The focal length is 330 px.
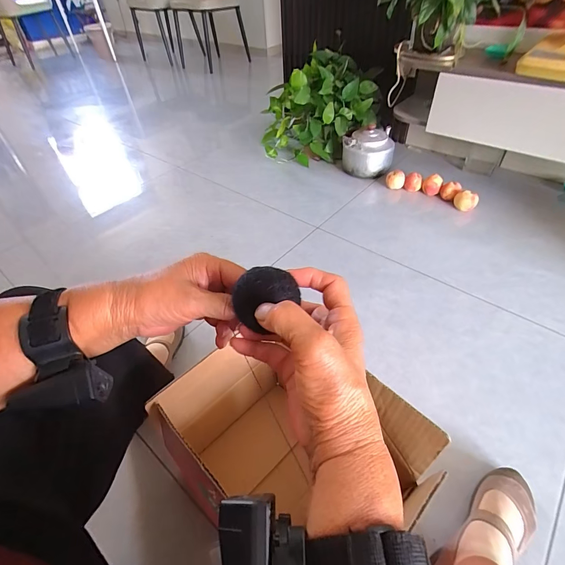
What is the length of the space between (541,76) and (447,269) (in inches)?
23.92

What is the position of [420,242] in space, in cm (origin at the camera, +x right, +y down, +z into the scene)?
(44.6, -13.0, 106.3)

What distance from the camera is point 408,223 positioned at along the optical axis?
1.131 metres

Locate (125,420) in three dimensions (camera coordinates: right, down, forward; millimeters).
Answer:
(-290, 254, 606)

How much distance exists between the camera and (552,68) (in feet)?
3.002

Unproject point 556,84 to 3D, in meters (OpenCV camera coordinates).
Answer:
(0.796, -0.574, 0.952)

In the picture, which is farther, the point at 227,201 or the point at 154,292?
the point at 227,201

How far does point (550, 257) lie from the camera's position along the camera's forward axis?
1010 mm

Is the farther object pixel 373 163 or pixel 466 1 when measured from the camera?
pixel 373 163

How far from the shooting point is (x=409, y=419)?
44.7cm

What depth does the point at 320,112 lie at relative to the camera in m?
1.381

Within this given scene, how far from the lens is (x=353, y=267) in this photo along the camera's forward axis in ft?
3.197

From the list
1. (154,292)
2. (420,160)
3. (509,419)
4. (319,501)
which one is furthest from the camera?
(420,160)

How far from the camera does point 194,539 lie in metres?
0.577

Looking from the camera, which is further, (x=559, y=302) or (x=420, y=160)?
(x=420, y=160)

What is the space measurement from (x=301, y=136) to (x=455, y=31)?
647 mm

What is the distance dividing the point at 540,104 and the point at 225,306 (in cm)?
126.2

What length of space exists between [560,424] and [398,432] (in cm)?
44.2

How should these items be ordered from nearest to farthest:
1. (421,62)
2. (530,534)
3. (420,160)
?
(530,534) < (421,62) < (420,160)

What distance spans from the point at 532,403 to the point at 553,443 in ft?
0.260

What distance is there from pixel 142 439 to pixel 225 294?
0.542 m

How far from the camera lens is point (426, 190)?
124.2 centimetres

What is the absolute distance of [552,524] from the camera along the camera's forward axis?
54.2cm
